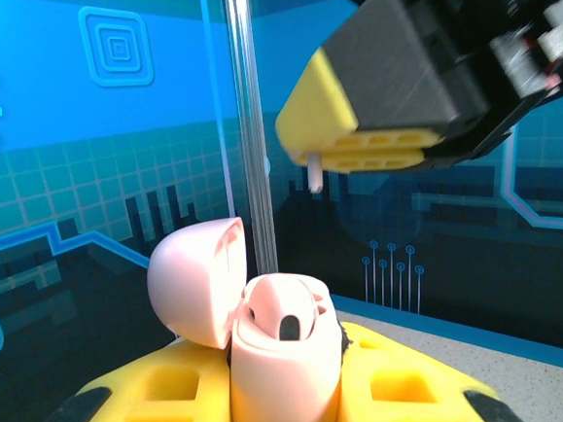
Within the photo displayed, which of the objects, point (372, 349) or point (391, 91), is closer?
point (372, 349)

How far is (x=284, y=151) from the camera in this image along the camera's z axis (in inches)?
32.73

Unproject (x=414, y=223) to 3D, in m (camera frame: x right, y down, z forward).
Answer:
(0.249, 0.023, 0.708)

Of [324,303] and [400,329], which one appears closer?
[324,303]

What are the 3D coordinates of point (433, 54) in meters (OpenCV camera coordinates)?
(0.054, -0.056, 0.135)

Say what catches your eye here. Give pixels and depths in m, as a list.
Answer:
- pale pink charging case (285, 365): 0.067 m

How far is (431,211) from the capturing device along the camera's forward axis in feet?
2.24

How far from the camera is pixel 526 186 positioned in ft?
1.92

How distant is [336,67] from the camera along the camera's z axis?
0.459ft

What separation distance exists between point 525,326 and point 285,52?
2.199 ft

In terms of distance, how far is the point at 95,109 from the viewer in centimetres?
58.0

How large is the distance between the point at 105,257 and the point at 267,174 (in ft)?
1.30

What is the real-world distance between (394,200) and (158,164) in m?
0.44

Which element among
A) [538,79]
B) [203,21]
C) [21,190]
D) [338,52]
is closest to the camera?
[538,79]

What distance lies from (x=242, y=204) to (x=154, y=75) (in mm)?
335

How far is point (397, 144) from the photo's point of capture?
0.15 meters

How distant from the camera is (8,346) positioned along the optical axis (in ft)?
1.66

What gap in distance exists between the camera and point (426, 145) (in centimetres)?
15.2
